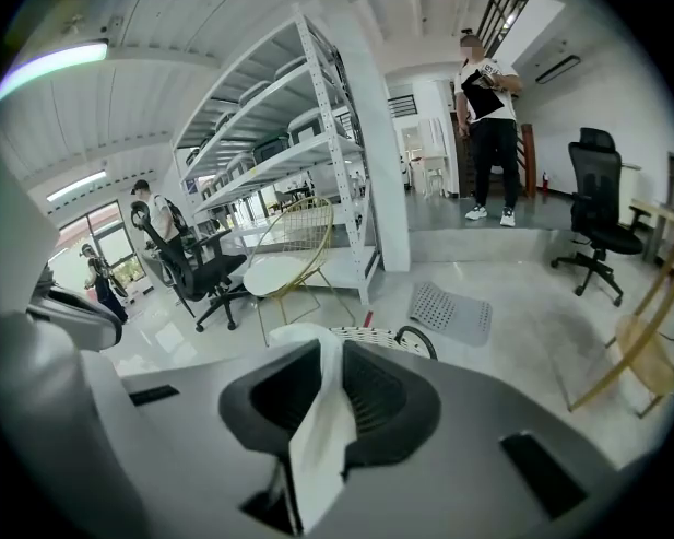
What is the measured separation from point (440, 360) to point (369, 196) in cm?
114.8

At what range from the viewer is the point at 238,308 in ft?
4.559

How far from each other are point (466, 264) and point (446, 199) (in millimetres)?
1777

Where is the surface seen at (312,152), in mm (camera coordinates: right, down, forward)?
(-147, -718, 879)

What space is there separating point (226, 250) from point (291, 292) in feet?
5.908

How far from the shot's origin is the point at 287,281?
22.14 inches

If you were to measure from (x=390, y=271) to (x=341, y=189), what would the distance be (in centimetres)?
87.6

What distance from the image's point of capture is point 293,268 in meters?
0.751

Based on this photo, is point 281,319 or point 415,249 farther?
point 415,249

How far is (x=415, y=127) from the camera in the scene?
4654mm

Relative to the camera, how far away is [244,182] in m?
1.001

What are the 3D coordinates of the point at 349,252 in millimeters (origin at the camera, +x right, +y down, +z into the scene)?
(112, -163, 1527)

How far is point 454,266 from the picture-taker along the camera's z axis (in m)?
1.218

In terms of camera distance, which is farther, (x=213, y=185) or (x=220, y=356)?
(x=213, y=185)

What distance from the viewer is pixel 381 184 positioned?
108.2cm

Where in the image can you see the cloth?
(322, 424)

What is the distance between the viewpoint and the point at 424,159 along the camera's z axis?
2.482 meters

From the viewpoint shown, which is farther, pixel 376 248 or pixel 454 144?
pixel 454 144
